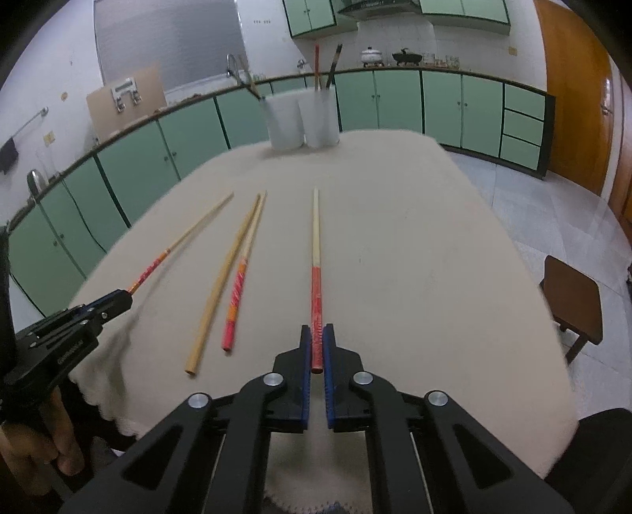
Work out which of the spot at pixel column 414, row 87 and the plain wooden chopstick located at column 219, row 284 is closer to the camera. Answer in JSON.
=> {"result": "plain wooden chopstick located at column 219, row 284"}
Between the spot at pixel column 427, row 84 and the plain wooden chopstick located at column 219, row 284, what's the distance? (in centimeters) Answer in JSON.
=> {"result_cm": 228}
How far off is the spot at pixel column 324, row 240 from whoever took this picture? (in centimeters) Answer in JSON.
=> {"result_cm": 22}
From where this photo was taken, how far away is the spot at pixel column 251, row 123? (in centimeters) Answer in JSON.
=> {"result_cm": 155}
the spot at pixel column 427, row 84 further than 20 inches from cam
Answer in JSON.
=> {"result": true}
